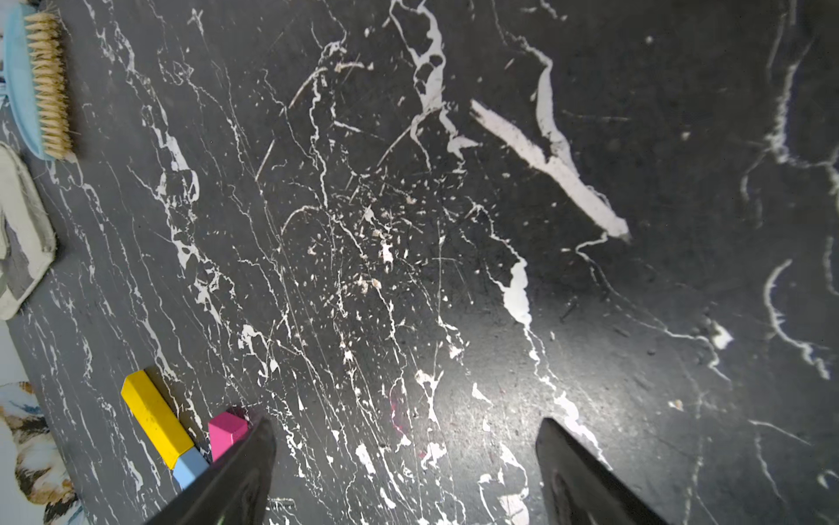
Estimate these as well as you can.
If we only count the gripper's forward direction, how far is the yellow bar from the fingertips (centimetres)?
Answer:
11.2 centimeters.
How distant is the magenta wooden block from the gripper fingertips (centimetres)?
Answer:
20.6 centimeters.
how much to move the arm left or right and up or down so it lines up with the yellow bar
Measure in centimetres.
Answer:
22.1 centimeters to the left, then 16.2 centimeters down.
